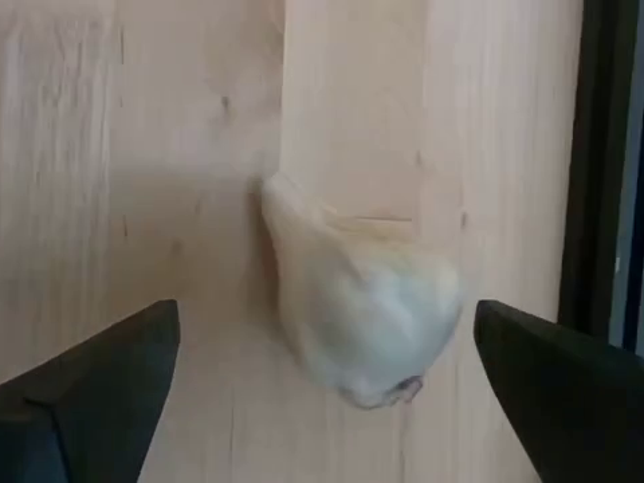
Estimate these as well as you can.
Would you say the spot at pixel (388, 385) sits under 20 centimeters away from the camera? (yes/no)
Yes
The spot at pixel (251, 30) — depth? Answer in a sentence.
The spot at pixel (251, 30) lies at roughly 12 centimeters from the camera.
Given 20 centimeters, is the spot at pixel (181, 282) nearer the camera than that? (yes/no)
Yes
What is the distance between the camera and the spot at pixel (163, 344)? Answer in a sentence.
The spot at pixel (163, 344) appears at a camera distance of 9 centimeters.
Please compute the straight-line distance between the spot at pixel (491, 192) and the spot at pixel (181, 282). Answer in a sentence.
The segment joining the spot at pixel (491, 192) and the spot at pixel (181, 282) has a length of 11 centimeters.
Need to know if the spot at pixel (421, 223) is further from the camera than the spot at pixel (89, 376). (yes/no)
Yes
